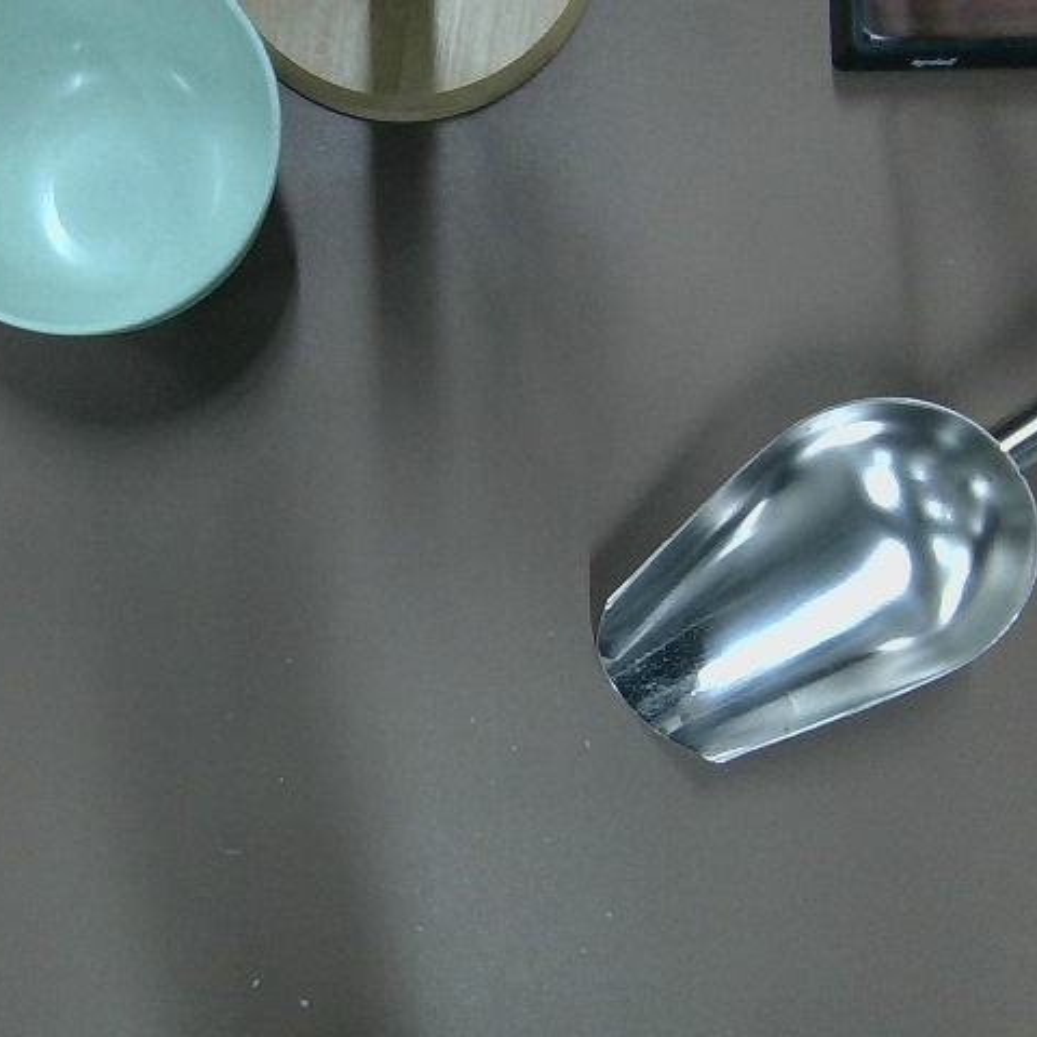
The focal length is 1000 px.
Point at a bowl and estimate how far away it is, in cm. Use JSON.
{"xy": [78, 150], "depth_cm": 37.4}
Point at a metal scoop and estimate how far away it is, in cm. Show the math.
Pixel: (863, 560)
Opposite edges: (601, 657), (1026, 487)
Span in the image = sqrt((1026 - 601)**2 + (657 - 487)**2) = 458 px
Physical span ~ 14.9 cm
Depth = focal length * physical span / span in the image = 1000 * 14.9 / 458 = 32.5 cm
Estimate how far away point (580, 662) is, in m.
0.371
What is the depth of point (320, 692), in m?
0.374
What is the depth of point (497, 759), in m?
0.371
